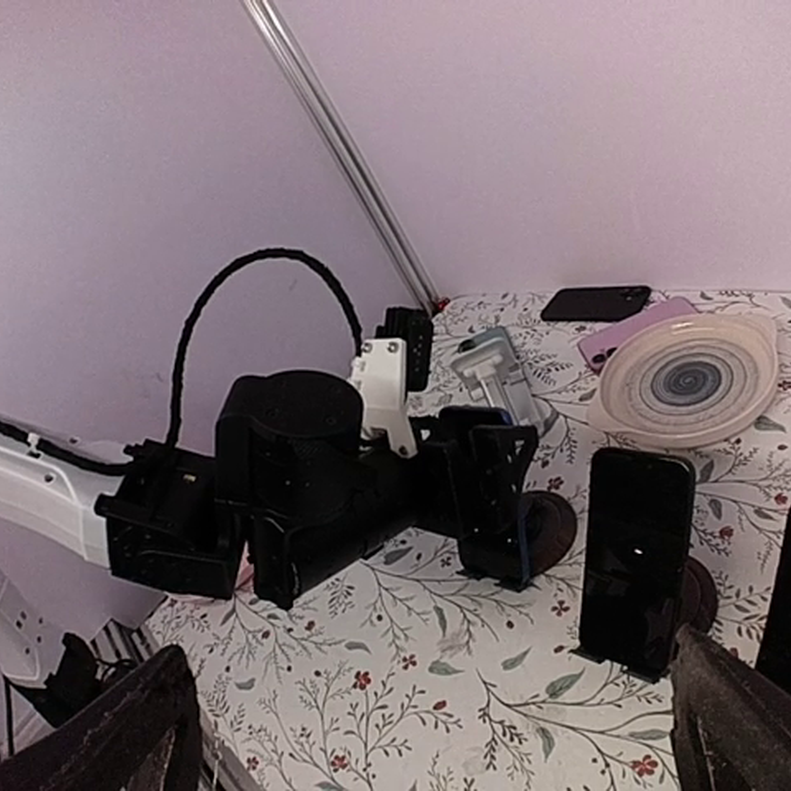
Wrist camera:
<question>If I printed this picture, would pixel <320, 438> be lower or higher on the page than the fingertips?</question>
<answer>Pixel <320, 438> is higher in the picture.</answer>
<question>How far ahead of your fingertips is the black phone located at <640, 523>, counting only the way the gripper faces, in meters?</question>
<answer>About 0.192 m, forward only.</answer>
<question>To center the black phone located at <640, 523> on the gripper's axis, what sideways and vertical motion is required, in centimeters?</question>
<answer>Go 12.8 cm to the right and 12.0 cm down.</answer>
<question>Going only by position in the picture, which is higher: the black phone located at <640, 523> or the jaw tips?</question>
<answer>The black phone located at <640, 523> is higher in the picture.</answer>
